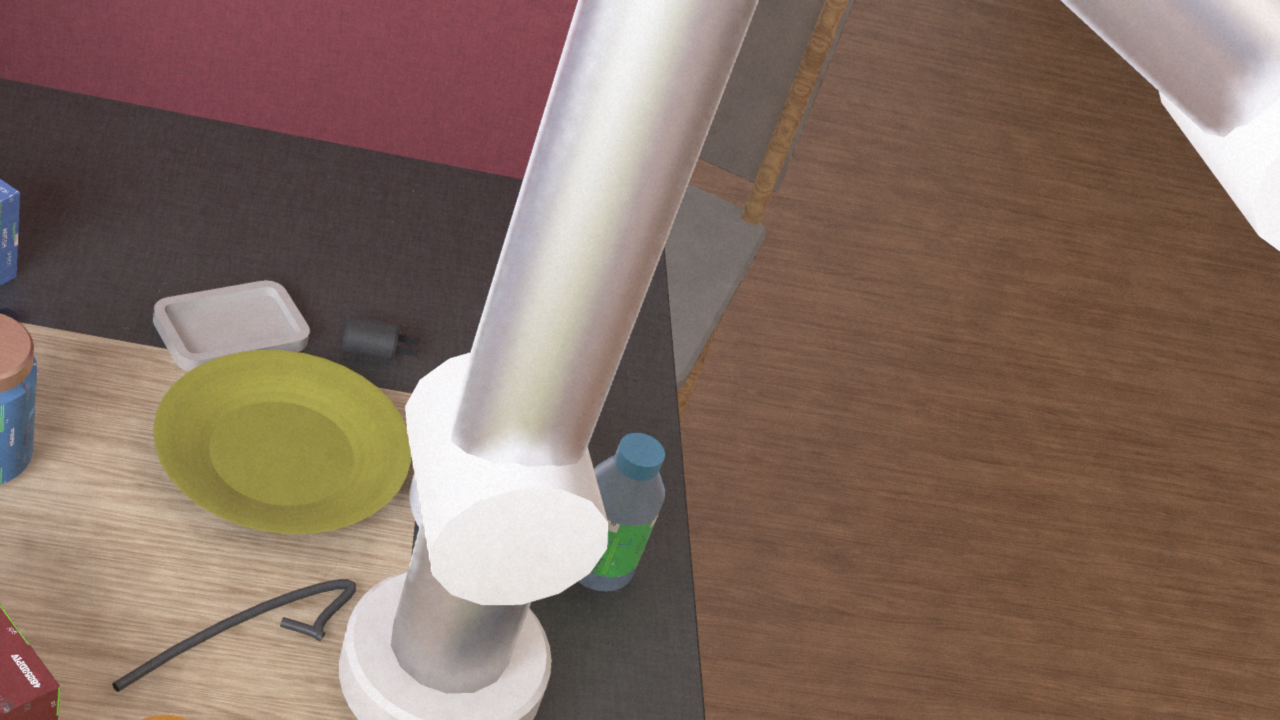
Query: Estimate depth: the plate @ (282, 441). Measure in metres. Return JSON.
Result: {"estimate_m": 1.158}
Query: I want the one farther from the camera, the tray @ (229, 322) or the surface at (710, 290). Return JSON.
Result: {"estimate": "surface at (710, 290)"}
Query: The surface at (1255, 39) or the bottle @ (627, 508), which one's closer? Return JSON.
Result: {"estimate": "surface at (1255, 39)"}
Query: What's the spatial distance between the plate @ (282, 441) and the bottle @ (627, 508) in metres? Return JSON.
Result: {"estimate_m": 0.247}
Query: How far does the camera sit from the surface at (205, 447) in metres? Return JSON.
Result: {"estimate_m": 1.134}
Query: whats closer to the camera the surface at (750, 476) or the surface at (497, 659)
Return JSON.
Result: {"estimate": "surface at (497, 659)"}
Query: Next: the surface at (202, 402) or the surface at (851, 662), which is closer to the camera? Return JSON.
Result: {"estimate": "surface at (202, 402)"}
Query: What's the straight distance from the surface at (710, 290) over to the tray @ (229, 322) in metres? Return JSON.
Result: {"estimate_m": 1.066}
